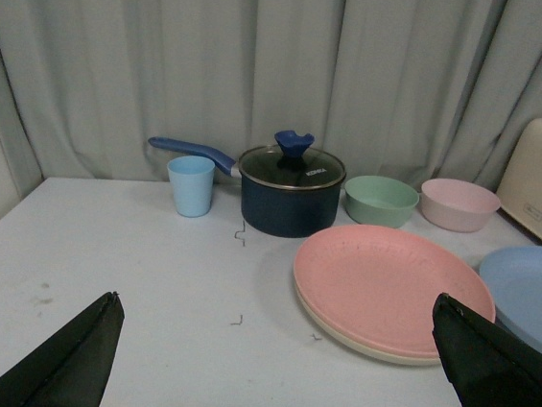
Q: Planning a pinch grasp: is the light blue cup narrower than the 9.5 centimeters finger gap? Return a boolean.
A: True
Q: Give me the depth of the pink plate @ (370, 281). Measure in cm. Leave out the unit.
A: 48.7
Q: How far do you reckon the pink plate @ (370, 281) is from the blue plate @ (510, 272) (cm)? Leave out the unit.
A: 20.3
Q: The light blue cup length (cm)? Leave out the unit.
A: 10.3
